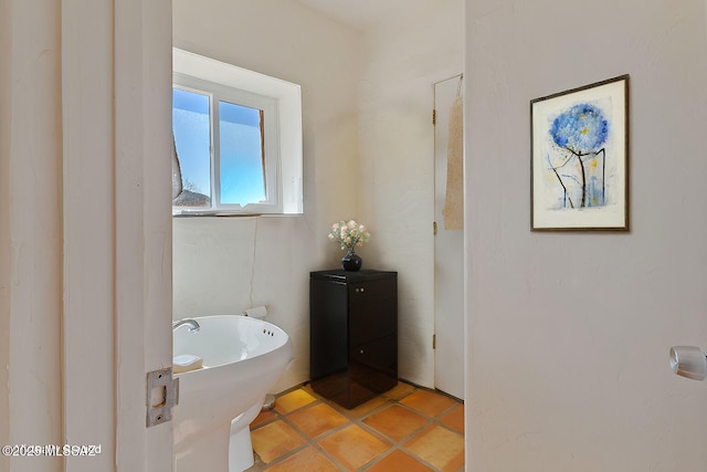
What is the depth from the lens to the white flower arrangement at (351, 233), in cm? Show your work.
Edges: (328, 235), (370, 235)
Real size across the view ≈ 30.0 cm
Apparent size = 370 - 328 = 42 px
Focal length ≈ 340 px
Distance = focal length × real size / apparent size = 340 × 30.0 / 42 = 242.9 cm
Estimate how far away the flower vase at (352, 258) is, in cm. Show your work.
Edges: (352, 248), (352, 271)
Real size across the view ≈ 16.6 cm
Apparent size = 271 - 248 = 23 px
Distance = focal length × real size / apparent size = 340 × 16.6 / 23 = 245.4 cm
